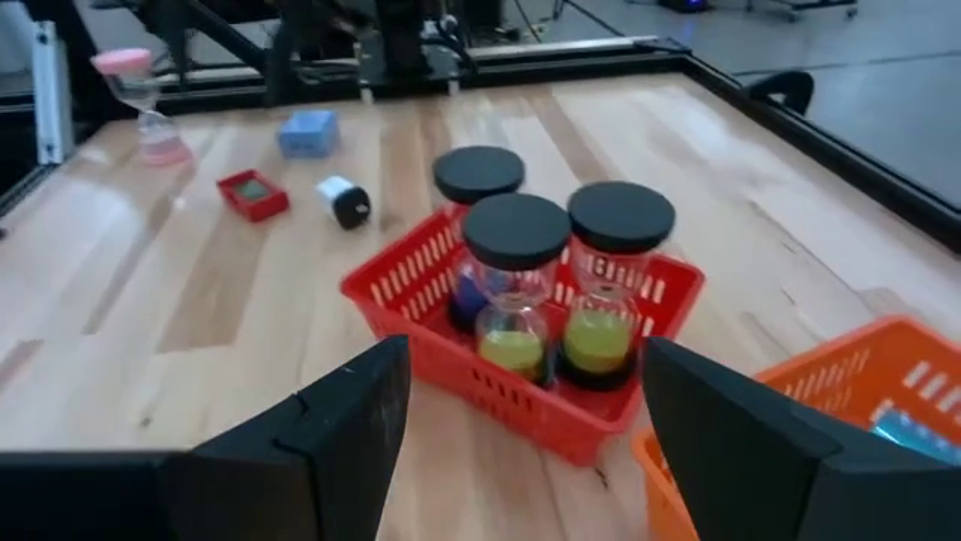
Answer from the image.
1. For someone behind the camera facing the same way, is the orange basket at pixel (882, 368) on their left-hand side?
no
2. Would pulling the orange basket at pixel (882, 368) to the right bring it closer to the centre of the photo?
no
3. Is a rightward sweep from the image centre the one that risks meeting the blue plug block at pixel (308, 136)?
no
